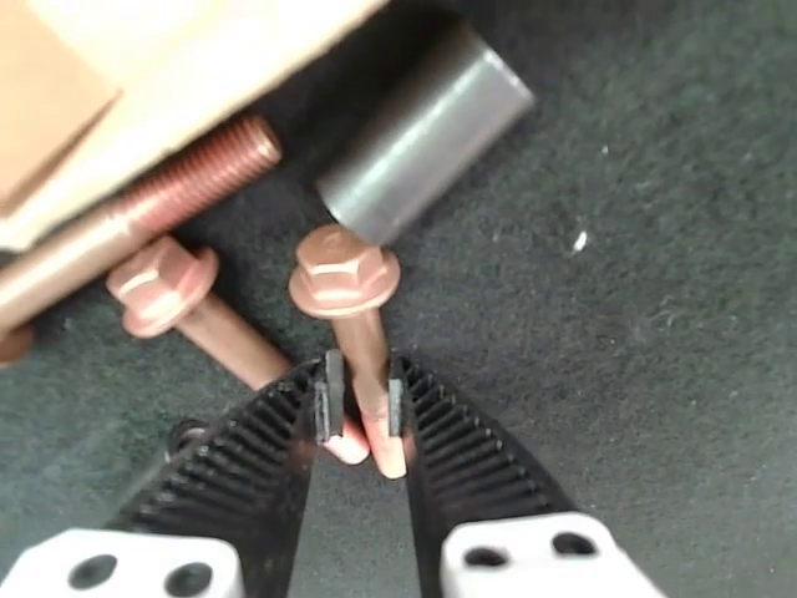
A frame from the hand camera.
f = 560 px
Q1. How far does the copper bolt lie from the point of view of this shot? In cm, please. Answer in a sentence.
A1. The distance from the camera to the copper bolt comes out to 9.9 centimetres.

Q2. How far into the scene is the grey sleeve, counting from the camera? In cm, please. Answer in a sentence.
A2. The grey sleeve appears at a camera distance of 8.8 centimetres.

Q3. Longest visible extent of the grey sleeve? In cm, please. Answer in a sentence.
A3. The real-world length of the grey sleeve comes to approximately 3.6 centimetres.

Q4. Not the length, the width: how wide is the grey sleeve? In cm, please. Answer in a sentence.
A4. The real-world width of the grey sleeve is close to 1.7 centimetres.

